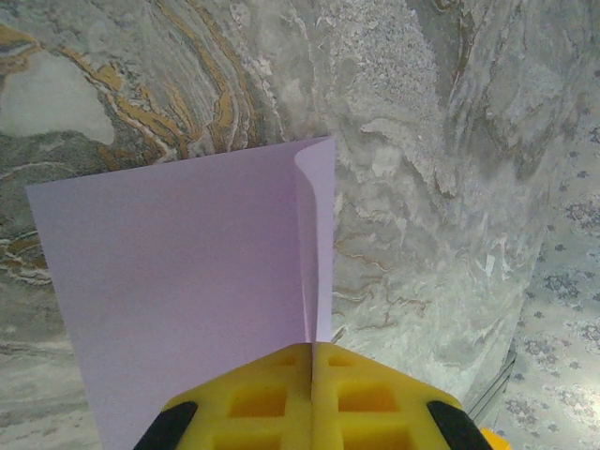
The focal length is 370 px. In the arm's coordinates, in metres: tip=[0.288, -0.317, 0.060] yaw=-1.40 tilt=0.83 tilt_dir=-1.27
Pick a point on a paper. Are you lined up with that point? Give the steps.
Paper: at (190, 266)
Spot straight below the gripper: (215, 303)
Offset right in the picture ≈ -0.007 m
Offset up in the picture ≈ 0.016 m
Picture right, in the arm's axes = (cos(yaw), sin(yaw)) = (cos(-1.40), sin(-1.40)) = (0.170, -0.985)
Picture up, in the arm's axes = (-sin(yaw), cos(yaw)) = (0.985, 0.170)
Move = offset right · picture right + offset up · picture up = -0.007 · (0.170, -0.985) + 0.016 · (0.985, 0.170) = (0.015, 0.010) m
New position = tip + move = (0.288, -0.317) + (0.015, 0.010) = (0.303, -0.307) m
Distance to move = √(0.015² + 0.010²) = 0.018 m
Lined up (within 0.02 m)? 0.018 < 0.02, so yes
